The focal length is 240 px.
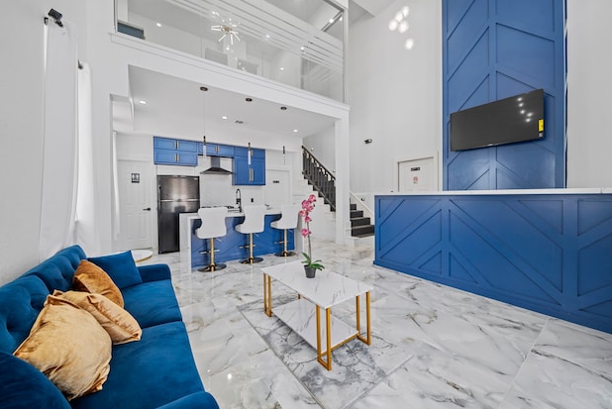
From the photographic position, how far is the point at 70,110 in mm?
2090

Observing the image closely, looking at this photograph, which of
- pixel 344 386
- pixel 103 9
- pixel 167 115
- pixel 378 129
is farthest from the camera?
pixel 378 129

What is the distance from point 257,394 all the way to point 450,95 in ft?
20.0

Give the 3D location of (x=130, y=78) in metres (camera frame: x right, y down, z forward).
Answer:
(-2.72, -1.94, 3.81)

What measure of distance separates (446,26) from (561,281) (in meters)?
5.45

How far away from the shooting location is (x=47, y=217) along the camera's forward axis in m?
1.79

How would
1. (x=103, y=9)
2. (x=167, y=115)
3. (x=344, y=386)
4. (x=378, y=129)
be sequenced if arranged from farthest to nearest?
1. (x=378, y=129)
2. (x=167, y=115)
3. (x=103, y=9)
4. (x=344, y=386)

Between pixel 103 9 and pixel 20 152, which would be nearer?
pixel 20 152

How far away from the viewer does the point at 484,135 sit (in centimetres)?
456

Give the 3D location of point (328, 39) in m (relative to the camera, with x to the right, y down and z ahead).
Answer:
(0.55, -4.01, 5.93)

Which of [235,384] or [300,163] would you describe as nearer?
[235,384]

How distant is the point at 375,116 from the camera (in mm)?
7106

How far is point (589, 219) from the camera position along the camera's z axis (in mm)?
2136

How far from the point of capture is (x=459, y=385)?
1.52 meters

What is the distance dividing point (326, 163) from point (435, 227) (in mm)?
5745

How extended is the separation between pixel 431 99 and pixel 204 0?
507 cm

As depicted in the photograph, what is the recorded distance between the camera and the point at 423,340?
78.6 inches

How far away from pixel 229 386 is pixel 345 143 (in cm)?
544

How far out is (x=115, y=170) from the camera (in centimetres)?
406

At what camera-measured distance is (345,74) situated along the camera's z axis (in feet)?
20.1

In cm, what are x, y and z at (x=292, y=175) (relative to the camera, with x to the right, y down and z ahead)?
(-43, -94, 804)

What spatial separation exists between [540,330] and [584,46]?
4.39 metres

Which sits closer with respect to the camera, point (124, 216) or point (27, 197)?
point (27, 197)
